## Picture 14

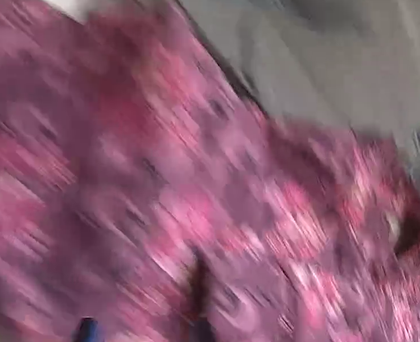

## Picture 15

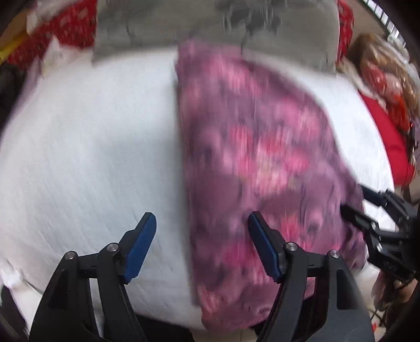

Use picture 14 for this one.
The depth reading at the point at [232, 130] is 21.0 cm.
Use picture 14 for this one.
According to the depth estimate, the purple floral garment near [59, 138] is 16.7 cm from the camera.
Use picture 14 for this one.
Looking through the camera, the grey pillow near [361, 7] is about 23.8 cm away.
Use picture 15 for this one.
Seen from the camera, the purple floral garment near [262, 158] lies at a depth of 12.9 cm.
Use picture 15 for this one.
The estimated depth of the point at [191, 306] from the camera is 11.7 cm.
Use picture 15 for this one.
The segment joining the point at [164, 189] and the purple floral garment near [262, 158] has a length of 9.5 cm.
